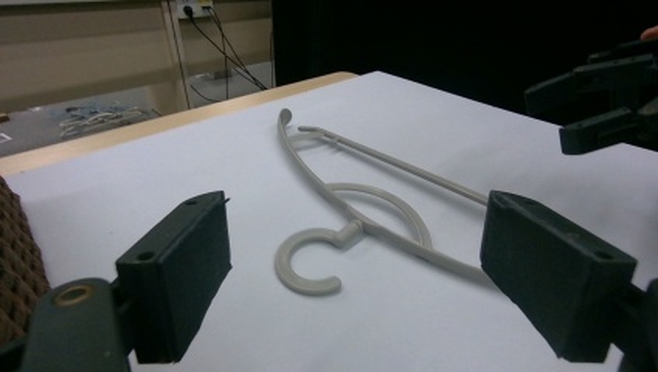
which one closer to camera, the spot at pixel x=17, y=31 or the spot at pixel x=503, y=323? the spot at pixel x=503, y=323
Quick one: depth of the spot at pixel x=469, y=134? 47.1 centimetres
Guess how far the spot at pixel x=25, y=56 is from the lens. 122.9 centimetres
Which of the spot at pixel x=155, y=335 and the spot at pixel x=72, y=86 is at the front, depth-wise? the spot at pixel x=155, y=335
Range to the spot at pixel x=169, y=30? 147.1 centimetres
